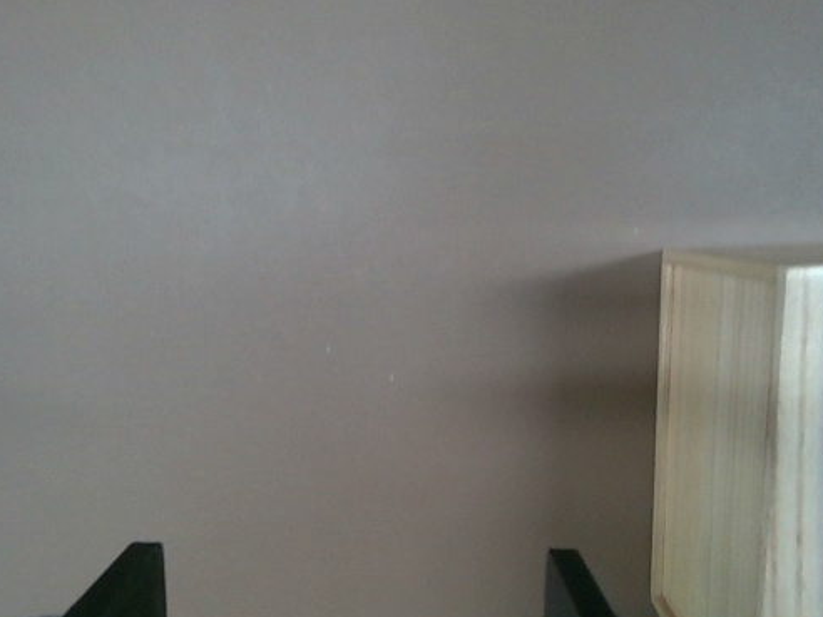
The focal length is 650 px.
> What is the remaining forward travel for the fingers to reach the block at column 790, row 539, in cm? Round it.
23 cm
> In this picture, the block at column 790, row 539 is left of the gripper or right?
right
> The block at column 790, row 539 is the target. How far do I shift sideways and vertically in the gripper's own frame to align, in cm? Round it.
26 cm right, then 8 cm down
